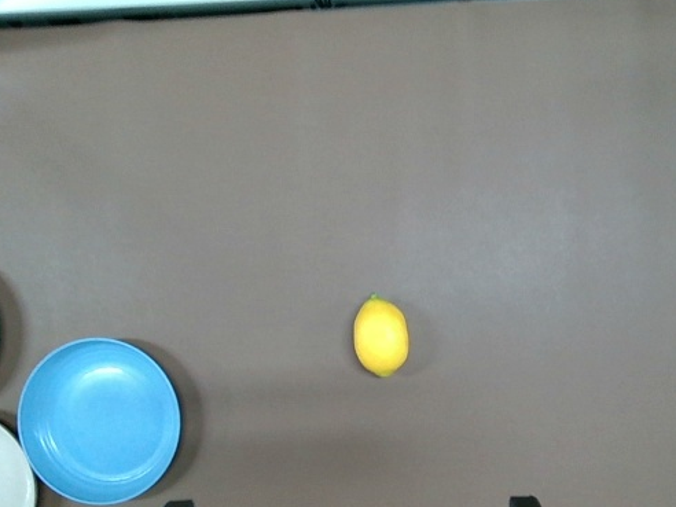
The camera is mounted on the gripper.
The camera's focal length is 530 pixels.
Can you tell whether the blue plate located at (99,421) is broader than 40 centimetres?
No
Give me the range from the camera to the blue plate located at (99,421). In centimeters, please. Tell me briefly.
Around 64 centimetres.
